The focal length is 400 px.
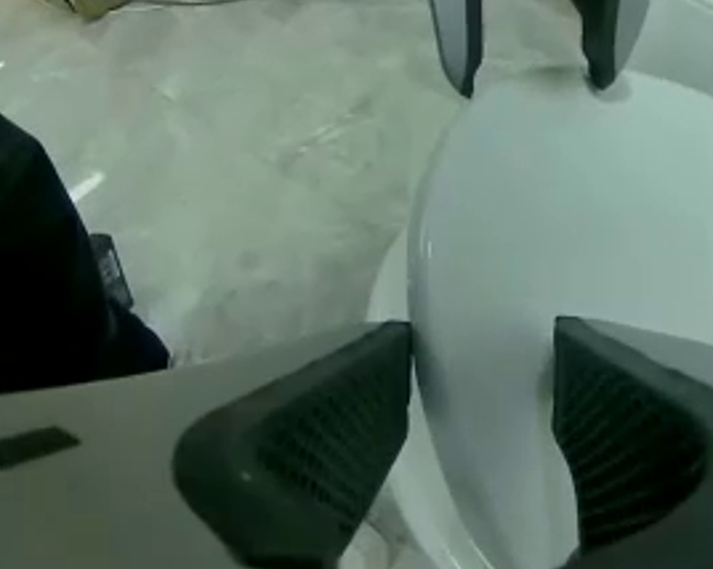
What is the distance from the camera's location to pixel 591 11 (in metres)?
0.137

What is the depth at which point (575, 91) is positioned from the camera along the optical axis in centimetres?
15.0

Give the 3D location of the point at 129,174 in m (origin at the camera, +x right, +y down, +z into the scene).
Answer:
(-0.456, -0.184, 0.783)

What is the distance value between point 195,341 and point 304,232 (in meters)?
0.247

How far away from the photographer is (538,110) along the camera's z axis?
14.4cm

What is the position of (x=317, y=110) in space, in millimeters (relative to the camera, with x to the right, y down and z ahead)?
(-98, -366, 842)

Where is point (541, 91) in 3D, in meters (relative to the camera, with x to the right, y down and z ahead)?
(0.078, -0.081, 0.148)

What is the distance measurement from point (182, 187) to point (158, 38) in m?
0.519

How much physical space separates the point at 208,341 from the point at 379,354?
0.609 meters

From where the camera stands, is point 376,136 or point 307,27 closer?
point 376,136

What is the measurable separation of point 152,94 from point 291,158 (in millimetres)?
397

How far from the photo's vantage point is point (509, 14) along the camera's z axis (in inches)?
40.96

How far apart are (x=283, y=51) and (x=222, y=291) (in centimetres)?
61.7

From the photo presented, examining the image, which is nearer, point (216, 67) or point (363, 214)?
point (363, 214)

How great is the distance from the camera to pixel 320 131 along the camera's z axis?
0.818 meters

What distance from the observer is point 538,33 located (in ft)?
3.265

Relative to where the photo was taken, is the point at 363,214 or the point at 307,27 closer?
the point at 363,214

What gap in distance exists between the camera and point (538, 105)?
0.145 meters

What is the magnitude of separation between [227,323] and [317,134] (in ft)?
1.323

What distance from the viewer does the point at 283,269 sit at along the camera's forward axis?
0.708 metres

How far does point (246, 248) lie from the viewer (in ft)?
2.373
